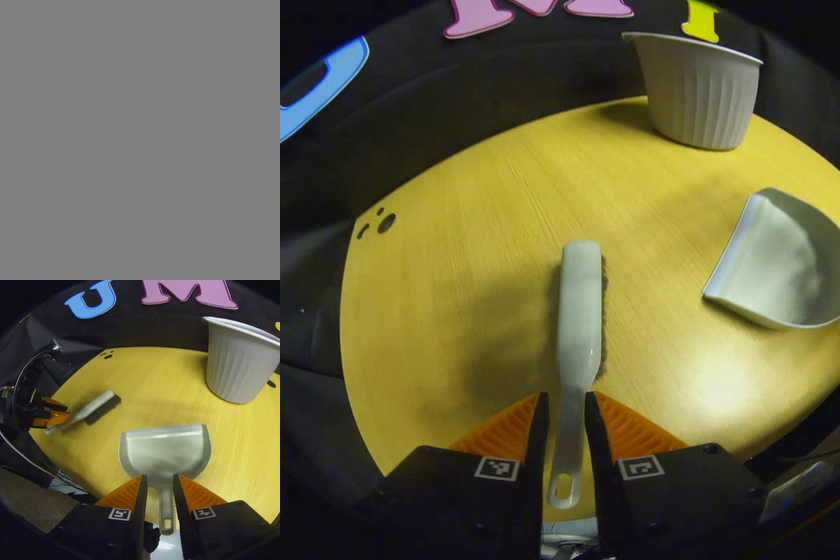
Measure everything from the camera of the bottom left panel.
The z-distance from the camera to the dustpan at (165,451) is 268 millimeters.
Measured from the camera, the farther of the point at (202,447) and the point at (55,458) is the point at (55,458).
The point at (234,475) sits 201 millimeters from the camera.
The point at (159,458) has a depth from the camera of 265 millimeters.
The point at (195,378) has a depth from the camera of 397 millimeters.
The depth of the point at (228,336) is 156 millimeters.
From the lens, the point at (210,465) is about 233 millimeters away.
